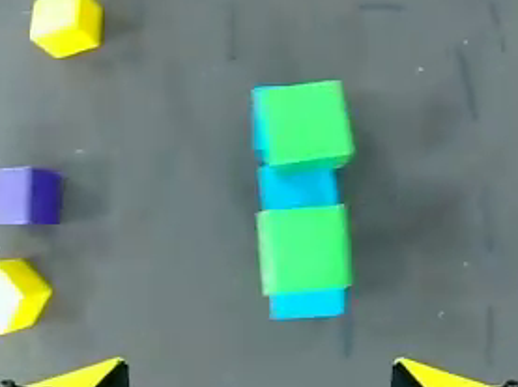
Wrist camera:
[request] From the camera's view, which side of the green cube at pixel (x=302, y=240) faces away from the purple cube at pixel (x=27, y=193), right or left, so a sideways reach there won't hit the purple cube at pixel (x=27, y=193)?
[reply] right
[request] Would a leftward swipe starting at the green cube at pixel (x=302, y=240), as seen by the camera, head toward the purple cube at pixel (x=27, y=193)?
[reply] yes
